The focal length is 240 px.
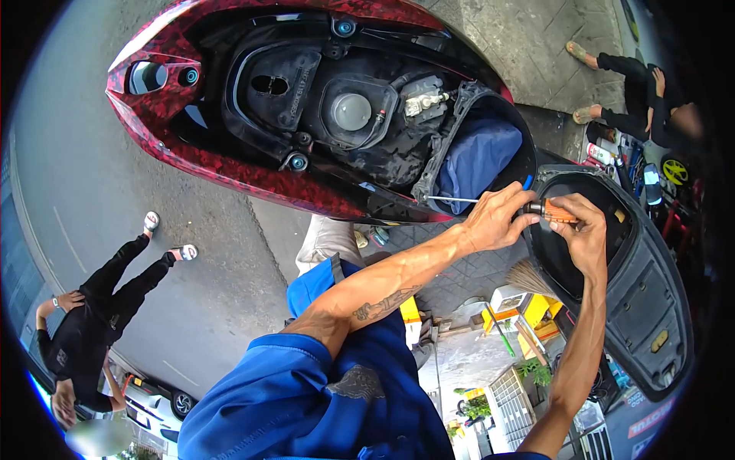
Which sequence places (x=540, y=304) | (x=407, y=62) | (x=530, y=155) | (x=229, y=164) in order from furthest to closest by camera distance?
(x=540, y=304), (x=530, y=155), (x=407, y=62), (x=229, y=164)

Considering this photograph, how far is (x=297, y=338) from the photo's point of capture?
0.232m

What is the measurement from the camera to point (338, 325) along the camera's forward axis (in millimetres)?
278

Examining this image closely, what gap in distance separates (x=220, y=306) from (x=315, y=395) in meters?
2.115

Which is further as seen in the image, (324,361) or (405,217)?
(405,217)

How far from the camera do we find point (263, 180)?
11.26 inches

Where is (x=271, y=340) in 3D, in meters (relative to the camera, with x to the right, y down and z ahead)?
(-0.105, 0.138, 0.239)

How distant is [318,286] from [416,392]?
282mm

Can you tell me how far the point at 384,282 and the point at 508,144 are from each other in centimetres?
47.4

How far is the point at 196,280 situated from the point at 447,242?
6.556 ft

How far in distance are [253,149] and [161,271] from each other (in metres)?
1.594

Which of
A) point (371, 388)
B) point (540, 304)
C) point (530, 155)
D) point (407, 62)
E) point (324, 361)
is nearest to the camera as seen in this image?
point (371, 388)

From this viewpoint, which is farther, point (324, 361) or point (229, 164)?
point (229, 164)

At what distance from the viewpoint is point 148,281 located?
1.082 metres

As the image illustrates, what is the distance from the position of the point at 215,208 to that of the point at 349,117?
1.351 m

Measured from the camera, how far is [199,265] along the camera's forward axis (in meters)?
1.523

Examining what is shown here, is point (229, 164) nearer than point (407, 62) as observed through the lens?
Yes

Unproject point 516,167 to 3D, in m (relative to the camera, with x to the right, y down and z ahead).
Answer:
(0.475, -0.168, 0.593)

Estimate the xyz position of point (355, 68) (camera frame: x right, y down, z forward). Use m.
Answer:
(-0.008, -0.227, 0.295)

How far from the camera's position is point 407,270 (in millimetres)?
326

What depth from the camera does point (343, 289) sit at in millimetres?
308

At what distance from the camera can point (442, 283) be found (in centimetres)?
167.5

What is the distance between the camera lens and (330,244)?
56.6 centimetres
